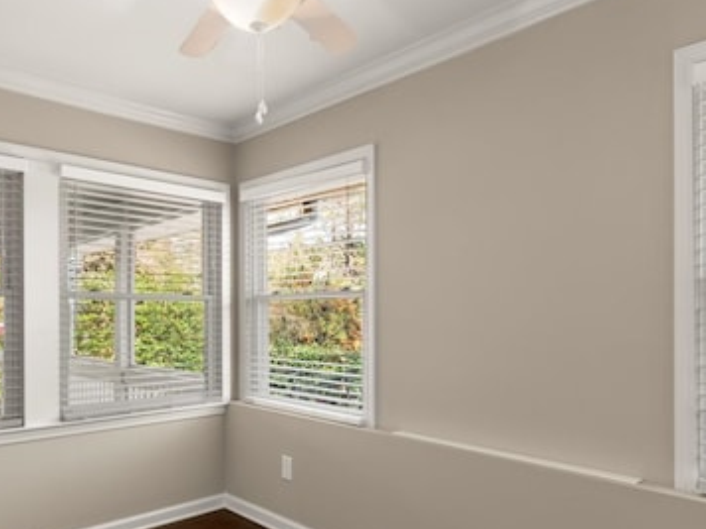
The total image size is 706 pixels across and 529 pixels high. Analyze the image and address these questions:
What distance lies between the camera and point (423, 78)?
9.69ft

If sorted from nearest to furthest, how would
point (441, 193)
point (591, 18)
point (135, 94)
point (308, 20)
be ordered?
point (308, 20)
point (591, 18)
point (441, 193)
point (135, 94)

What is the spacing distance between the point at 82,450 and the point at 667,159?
313cm

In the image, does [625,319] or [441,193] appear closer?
[625,319]

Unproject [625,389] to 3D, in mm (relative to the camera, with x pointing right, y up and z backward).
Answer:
(980, -464, -2205)

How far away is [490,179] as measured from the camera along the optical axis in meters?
2.66

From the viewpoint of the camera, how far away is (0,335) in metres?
2.90

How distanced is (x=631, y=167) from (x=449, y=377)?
114cm

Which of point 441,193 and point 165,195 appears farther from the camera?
point 165,195

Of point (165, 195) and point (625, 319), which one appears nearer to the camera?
point (625, 319)

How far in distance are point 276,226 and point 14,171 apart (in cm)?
154

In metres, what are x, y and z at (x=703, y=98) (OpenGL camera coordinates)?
(1.16, 0.55, -2.15)

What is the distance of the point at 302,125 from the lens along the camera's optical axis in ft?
11.7

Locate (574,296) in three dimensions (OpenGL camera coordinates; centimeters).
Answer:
(84, -13, -236)

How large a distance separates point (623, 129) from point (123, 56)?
7.42 ft

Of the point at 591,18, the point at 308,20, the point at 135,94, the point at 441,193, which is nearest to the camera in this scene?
the point at 308,20

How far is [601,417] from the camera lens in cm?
225

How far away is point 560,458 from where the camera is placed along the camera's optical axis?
92.4 inches

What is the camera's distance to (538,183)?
250 cm

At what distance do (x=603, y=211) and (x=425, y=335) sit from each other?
96 cm

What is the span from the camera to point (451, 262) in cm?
277

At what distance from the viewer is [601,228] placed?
2.31 m

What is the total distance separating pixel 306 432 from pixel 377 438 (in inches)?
21.9
